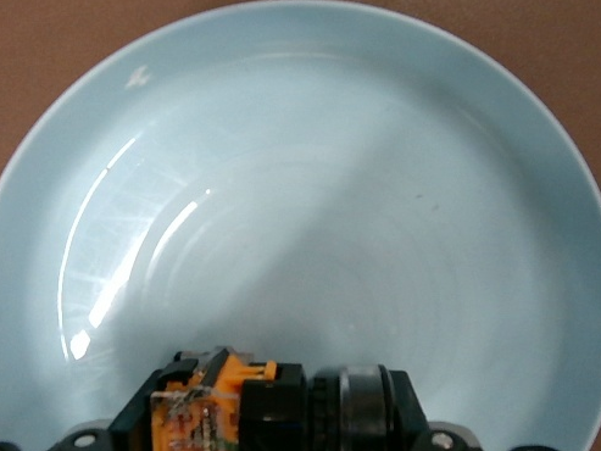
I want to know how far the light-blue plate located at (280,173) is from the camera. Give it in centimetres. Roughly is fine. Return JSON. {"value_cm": 14}
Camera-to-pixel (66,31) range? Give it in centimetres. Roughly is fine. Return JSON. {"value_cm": 14}
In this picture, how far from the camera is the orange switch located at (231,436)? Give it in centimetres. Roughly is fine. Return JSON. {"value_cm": 12}
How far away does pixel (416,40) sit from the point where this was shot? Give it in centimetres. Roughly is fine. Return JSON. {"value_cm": 13}
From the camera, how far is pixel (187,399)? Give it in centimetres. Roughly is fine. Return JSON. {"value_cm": 12}
